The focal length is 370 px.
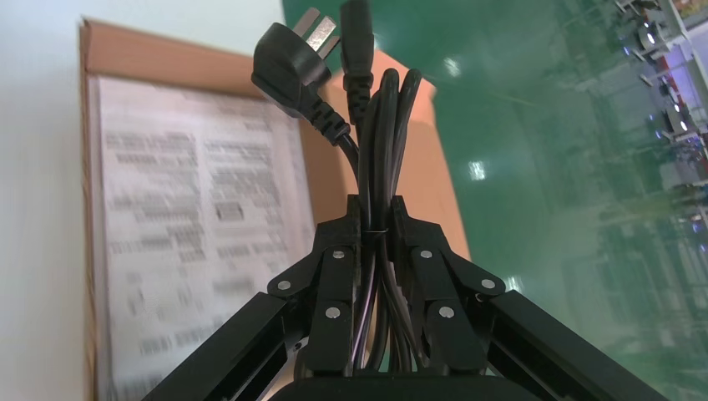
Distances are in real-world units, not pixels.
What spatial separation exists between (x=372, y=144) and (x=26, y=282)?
0.670ft

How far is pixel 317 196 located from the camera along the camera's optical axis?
32.2cm

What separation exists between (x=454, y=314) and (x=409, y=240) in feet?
0.12

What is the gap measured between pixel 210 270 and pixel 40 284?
0.301 feet

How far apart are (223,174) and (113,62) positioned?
0.10 m

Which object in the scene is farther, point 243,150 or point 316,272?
point 243,150

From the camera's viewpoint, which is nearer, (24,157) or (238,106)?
(24,157)

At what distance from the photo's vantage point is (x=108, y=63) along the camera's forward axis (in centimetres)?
23.9

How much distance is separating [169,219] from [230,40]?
170mm

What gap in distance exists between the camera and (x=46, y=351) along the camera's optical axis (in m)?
0.19

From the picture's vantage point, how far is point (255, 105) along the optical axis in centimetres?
31.4

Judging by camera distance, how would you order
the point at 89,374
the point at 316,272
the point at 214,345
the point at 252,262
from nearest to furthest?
the point at 214,345
the point at 316,272
the point at 89,374
the point at 252,262

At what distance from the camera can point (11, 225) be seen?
197 millimetres

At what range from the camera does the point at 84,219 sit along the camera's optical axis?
0.22 metres

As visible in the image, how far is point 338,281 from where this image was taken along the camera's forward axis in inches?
3.89

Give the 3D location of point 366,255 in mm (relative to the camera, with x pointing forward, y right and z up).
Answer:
(139, 4, -19)

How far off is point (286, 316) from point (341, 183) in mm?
212

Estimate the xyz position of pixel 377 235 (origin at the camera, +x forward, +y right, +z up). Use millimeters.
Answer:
(139, 8, -12)

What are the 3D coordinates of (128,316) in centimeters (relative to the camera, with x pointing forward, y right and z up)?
(21.6, -13.7, -6.7)

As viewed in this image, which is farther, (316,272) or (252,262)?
(252,262)

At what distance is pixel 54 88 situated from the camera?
22.5 cm

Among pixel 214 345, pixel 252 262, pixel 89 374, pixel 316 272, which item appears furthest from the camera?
pixel 252 262

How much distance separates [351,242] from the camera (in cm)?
11.8
